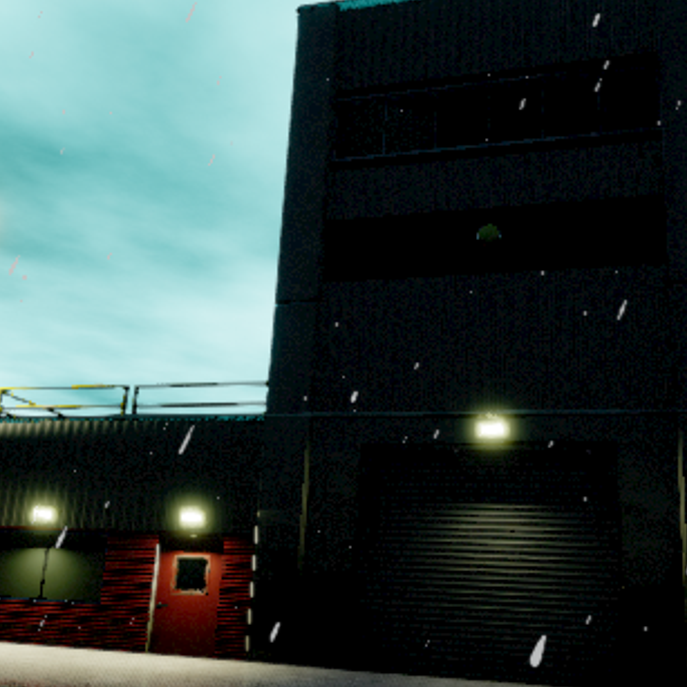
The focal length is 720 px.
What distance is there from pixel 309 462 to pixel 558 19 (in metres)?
11.1

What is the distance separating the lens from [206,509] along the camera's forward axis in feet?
48.5

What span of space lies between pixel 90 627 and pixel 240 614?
11.1ft

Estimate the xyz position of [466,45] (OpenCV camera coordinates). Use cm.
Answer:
(280, -652, 1686)

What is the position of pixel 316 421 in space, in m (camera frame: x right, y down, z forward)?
(-0.54, 1.70, 14.77)

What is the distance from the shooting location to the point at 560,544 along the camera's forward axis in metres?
13.0

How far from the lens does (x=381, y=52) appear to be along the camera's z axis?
17.4m

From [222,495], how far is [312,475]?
6.51ft

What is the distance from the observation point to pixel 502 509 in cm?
1348

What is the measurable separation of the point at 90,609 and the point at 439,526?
298 inches

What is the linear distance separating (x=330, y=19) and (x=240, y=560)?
497 inches

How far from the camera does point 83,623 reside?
1465 cm

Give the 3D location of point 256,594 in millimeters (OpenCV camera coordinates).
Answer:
(-1704, 4982, 13652)

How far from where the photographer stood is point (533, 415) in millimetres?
13433

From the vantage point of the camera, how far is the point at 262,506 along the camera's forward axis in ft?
46.7

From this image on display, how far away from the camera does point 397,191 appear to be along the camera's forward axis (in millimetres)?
16096

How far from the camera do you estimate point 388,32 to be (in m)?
17.6
